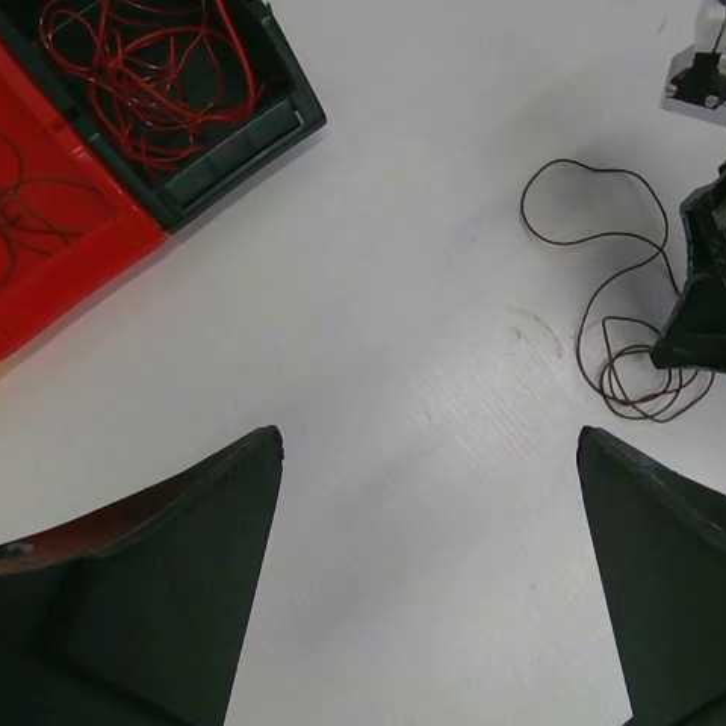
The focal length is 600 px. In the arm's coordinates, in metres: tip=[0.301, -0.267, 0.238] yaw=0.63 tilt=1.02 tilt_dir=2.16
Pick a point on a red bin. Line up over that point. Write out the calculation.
Red bin: pixel (68, 282)
Going straight down, the gripper lands at: (409, 446)
Offset right in the image ≈ -0.195 m
Offset up in the image ≈ 0.092 m
Image right, in the arm's axes = (cos(yaw), sin(yaw)) = (cos(0.63), sin(0.63)) = (0.808, 0.589)
Image up, in the arm's axes = (-sin(yaw), cos(yaw)) = (-0.589, 0.808)
Move = offset right · image right + offset up · image up = -0.195 · (0.808, 0.589) + 0.092 · (-0.589, 0.808) = (-0.212, -0.041) m
New position = tip + move = (0.301, -0.267) + (-0.212, -0.041) = (0.089, -0.308) m
Length of the move = √((-0.212)² + (-0.041)²) = 0.216 m
Lined up before the move (within 0.02 m)? 0.216 ≥ 0.02, so no
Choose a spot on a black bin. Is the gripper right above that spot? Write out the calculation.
Black bin: pixel (235, 144)
Going straight down, the gripper lands at: (409, 446)
Offset right in the image ≈ -0.104 m
Offset up in the image ≈ 0.173 m
Image right, in the arm's axes = (cos(yaw), sin(yaw)) = (cos(0.63), sin(0.63)) = (0.808, 0.589)
Image up, in the arm's axes = (-sin(yaw), cos(yaw)) = (-0.589, 0.808)
Move = offset right · image right + offset up · image up = -0.104 · (0.808, 0.589) + 0.173 · (-0.589, 0.808) = (-0.186, 0.079) m
New position = tip + move = (0.301, -0.267) + (-0.186, 0.079) = (0.115, -0.188) m
Length of the move = √((-0.186)² + 0.079²) = 0.202 m
Lined up (within 0.02 m)? 0.202 ≥ 0.02, so no
